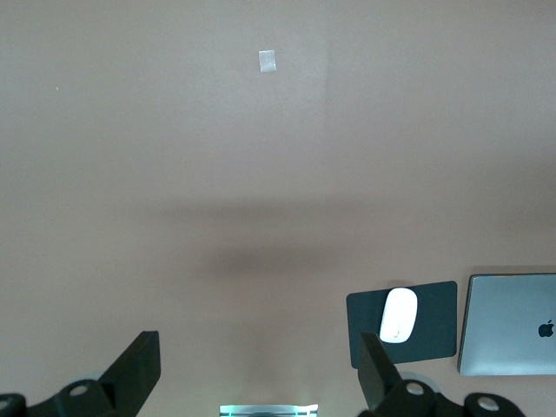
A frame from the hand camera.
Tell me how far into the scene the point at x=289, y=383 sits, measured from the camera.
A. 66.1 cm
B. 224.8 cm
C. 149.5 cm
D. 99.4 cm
A
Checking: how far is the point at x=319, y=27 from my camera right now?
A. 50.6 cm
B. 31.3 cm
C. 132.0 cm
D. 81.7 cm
A
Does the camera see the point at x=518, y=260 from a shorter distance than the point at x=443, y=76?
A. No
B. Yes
A
